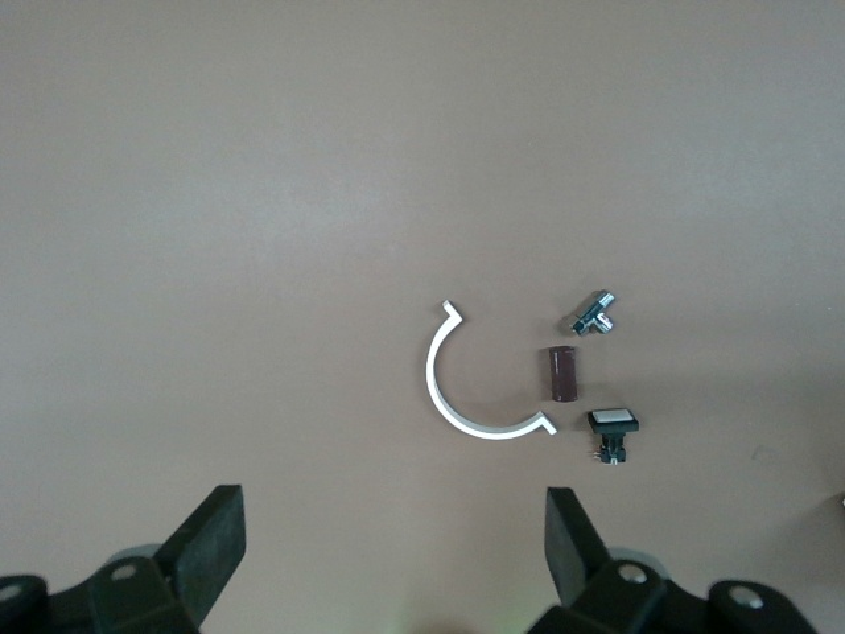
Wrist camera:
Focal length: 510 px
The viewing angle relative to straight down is 9 degrees.
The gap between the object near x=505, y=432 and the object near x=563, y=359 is 0.02 meters.
